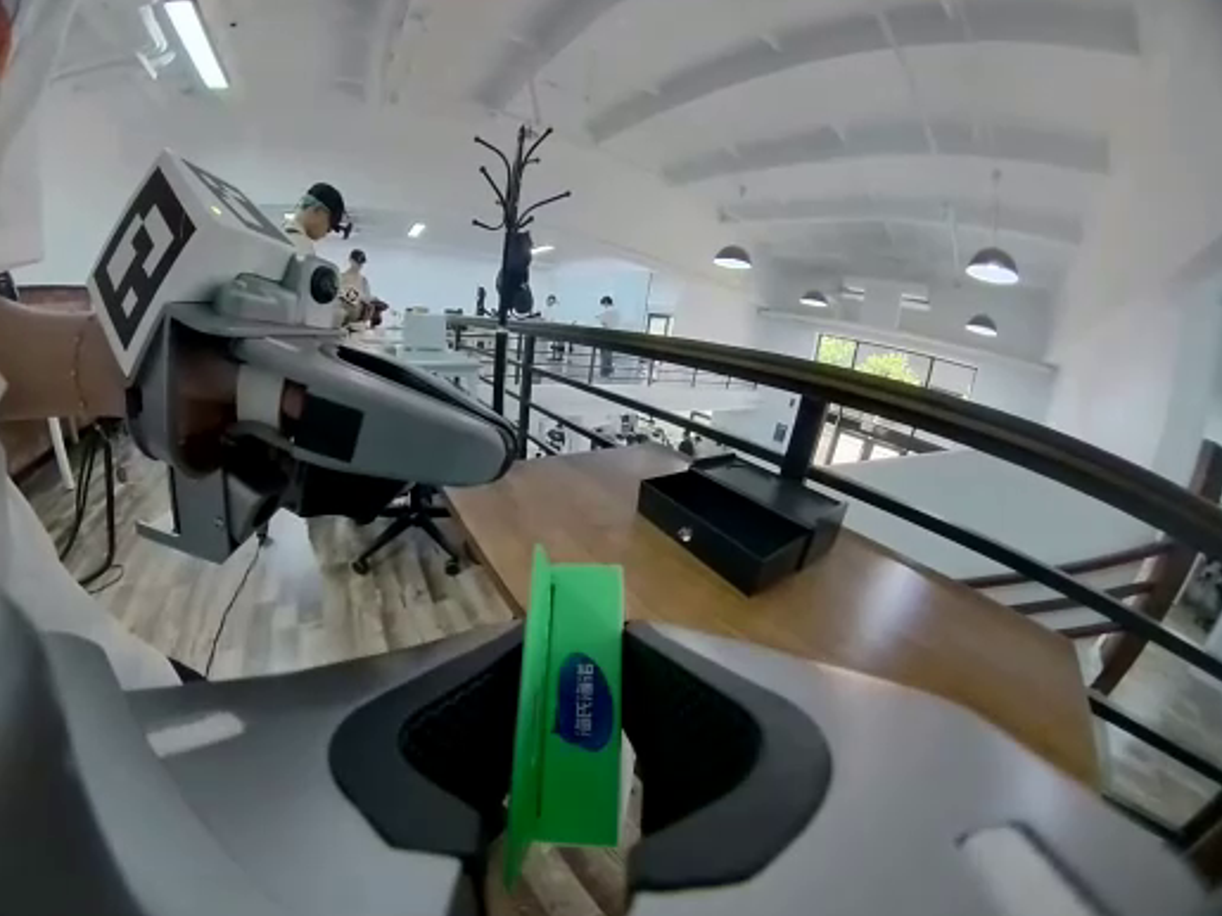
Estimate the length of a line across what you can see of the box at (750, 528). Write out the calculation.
Real size ~ 28.3 cm
Opposite edges: (647, 482), (816, 558)
Apparent size = sqrt((816 - 647)**2 + (558 - 482)**2) = 185 px
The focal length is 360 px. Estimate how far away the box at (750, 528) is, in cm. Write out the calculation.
Distance = focal length * real size / apparent size = 360 * 28.3 / 185 = 55.1 cm
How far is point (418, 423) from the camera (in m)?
0.113
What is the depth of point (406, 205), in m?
3.132
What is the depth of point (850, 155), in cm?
274.7
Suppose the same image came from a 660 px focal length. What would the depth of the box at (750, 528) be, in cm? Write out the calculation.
Distance = focal length * real size / apparent size = 660 * 28.3 / 185 = 101.0 cm
